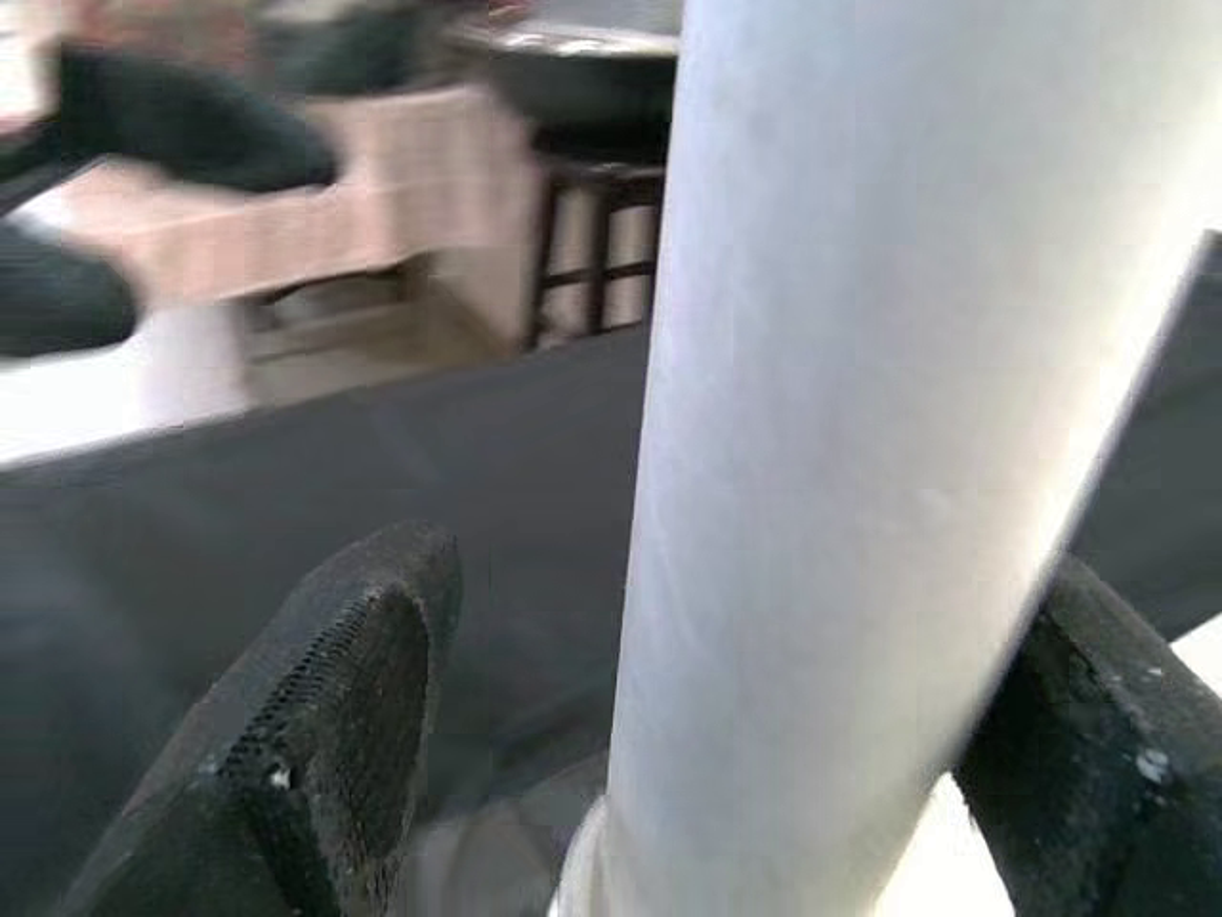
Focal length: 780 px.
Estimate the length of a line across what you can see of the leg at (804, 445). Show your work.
Actual size ≈ 3.6 cm
Edge pixels: (645, 423), (1093, 486)
Apparent size = √((1093 − 645)² + (486 − 423)²) = 452 px
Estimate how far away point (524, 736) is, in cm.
22.4
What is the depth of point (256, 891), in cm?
6.1
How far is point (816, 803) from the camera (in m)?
0.07
